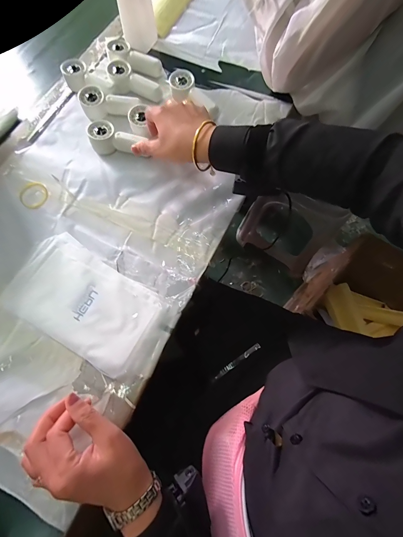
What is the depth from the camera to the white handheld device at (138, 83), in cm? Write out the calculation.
Opposite edges: (107, 66), (159, 102)
Actual size across the view ≈ 12.1 cm
Apparent size = √((159 − 107)² + (102 − 66)²) = 63 px
Focal length ≈ 260 px
Depth = focal length × actual size ÷ apparent size = 260 × 12.1 ÷ 63 = 49.9 cm
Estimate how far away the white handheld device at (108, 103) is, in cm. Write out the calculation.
Opposite edges: (81, 107), (137, 98)
Actual size across the view ≈ 10.5 cm
Apparent size = √((137 − 81)² + (107 − 98)²) = 57 px
Depth = focal length × actual size ÷ apparent size = 260 × 10.5 ÷ 57 = 47.9 cm
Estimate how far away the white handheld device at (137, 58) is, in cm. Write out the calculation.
Opposite edges: (105, 43), (163, 71)
Actual size across the view ≈ 12.7 cm
Apparent size = √((163 − 105)² + (71 − 43)²) = 64 px
Depth = focal length × actual size ÷ apparent size = 260 × 12.7 ÷ 64 = 51.6 cm
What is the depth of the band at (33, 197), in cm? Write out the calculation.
Opposite edges: (18, 195), (49, 195)
Actual size across the view ≈ 5.1 cm
Apparent size = 49 − 18 = 31 px
Depth = focal length × actual size ÷ apparent size = 260 × 5.1 ÷ 31 = 42.8 cm
